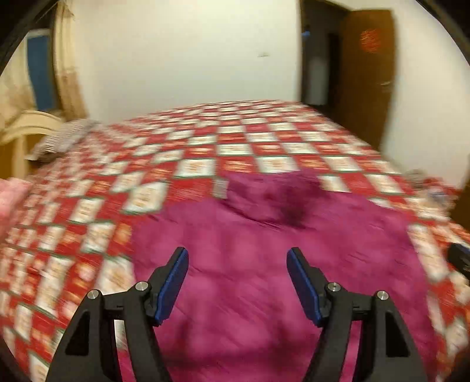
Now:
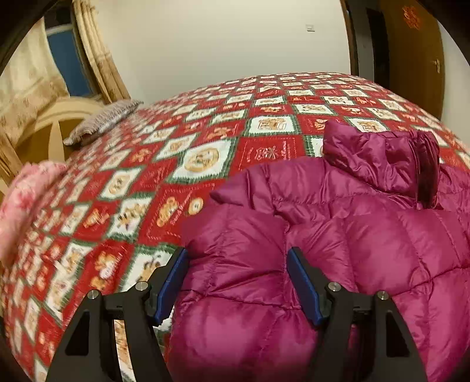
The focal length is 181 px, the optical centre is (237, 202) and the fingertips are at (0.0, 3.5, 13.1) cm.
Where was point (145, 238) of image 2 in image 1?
[112, 253]
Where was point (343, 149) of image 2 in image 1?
[231, 193]
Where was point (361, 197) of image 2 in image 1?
[235, 225]
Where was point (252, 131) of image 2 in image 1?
[180, 174]
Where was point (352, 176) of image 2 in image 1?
[234, 211]
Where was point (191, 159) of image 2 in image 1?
[137, 196]
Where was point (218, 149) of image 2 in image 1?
[156, 189]
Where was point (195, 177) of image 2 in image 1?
[141, 211]
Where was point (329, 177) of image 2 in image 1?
[217, 212]
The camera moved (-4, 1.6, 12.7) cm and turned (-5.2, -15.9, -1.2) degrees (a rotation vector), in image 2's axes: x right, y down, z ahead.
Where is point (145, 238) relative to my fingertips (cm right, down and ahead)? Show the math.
In image 1: (112, 253)
Lens distortion: too large to triangulate
Depth ~ 18.7 cm
Right of the camera ~ -10.5 cm
Down from the camera ~ 4.2 cm
From the fingertips = (right, down, depth) - fingertips = (-10.5, 4.2, 18.7) - (0.0, 3.5, 13.1) = (-10.5, 0.7, 5.6) cm
Between the fingers? no
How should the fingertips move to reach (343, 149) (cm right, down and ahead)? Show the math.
In image 1: (231, 193)
Lens distortion: too large to triangulate
Depth ~ 16.3 cm
Right of the camera ~ 11.4 cm
Down from the camera ~ -5.7 cm
From the fingertips = (right, down, depth) - fingertips = (11.4, -5.7, 16.3) - (0.0, 3.5, 13.1) = (11.4, -9.2, 3.2) cm
Between the fingers? no
